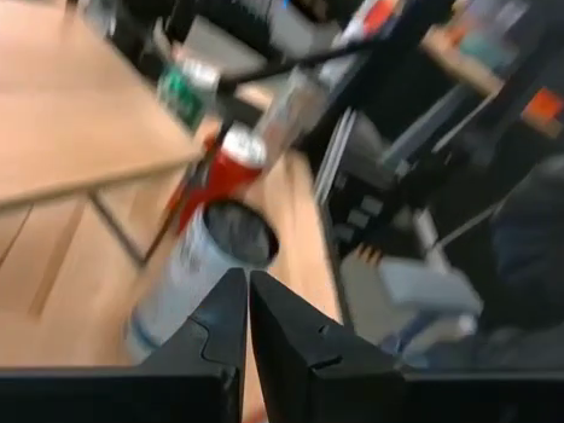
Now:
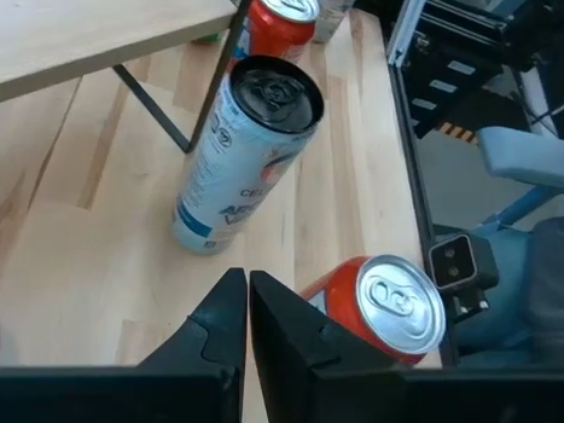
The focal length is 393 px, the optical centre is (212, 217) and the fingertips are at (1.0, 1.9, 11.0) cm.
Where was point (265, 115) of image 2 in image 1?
[231, 246]
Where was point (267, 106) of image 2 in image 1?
[233, 239]
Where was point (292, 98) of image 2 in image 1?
[253, 233]
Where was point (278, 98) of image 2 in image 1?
[242, 233]
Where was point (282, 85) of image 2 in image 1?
[244, 222]
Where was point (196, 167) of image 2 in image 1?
[158, 284]
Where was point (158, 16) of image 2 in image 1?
[141, 154]
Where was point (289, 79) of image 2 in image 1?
[250, 218]
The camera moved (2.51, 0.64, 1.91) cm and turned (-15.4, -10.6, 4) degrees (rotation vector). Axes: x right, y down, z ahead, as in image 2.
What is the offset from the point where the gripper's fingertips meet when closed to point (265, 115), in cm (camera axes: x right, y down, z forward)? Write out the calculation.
In image 1: (231, 246)
Lens distortion: small
Without the rotation = (231, 246) rotated by (15.4, 10.6, -4) degrees = (305, 134)
Shift in x = 305 - 265 = 40 px
Pixels from centre = 305 - 212 = 93 px
Depth = (focal length * move right - pixels from centre * move ahead) / shift = (393 * 2.51 - 93 * 1.91) / 40 = (986.43 - 177.63) / 40 = 808.8 / 40 = 20.2 cm
Right of the camera = (x - centre x) * depth / focal length = (265 - 212) * 20.2 / 393 = 2.7 cm
Down from the camera = (y - centre y) * depth / focal length = (115 - 217) * 20.2 / 393 = -5.2 cm
From the fingertips = (right, down, depth) - fingertips = (2.7, -5.2, 20.2) - (1.0, 1.9, 11.0) = (1.7, -7.1, 9.2) cm
Between the fingers? no
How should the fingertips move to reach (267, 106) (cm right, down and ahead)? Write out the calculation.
In image 1: (233, 239)
Lens distortion: small
Without the rotation = (233, 239) rotated by (15.4, 10.6, -4) degrees = (307, 127)
Shift in x = 307 - 267 = 40 px
Pixels from centre = 307 - 212 = 95 px
Depth = (focal length * move right - pixels from centre * move ahead) / shift = (393 * 2.51 - 95 * 1.91) / 40 = (986.43 - 181.45) / 40 = 804.98 / 40 = 20.1 cm
Right of the camera = (x - centre x) * depth / focal length = (267 - 212) * 20.1 / 393 = 2.8 cm
Down from the camera = (y - centre y) * depth / focal length = (106 - 217) * 20.1 / 393 = -5.7 cm
From the fingertips = (right, down, depth) - fingertips = (2.8, -5.7, 20.1) - (1.0, 1.9, 11.0) = (1.8, -7.6, 9.1) cm
Between the fingers? no
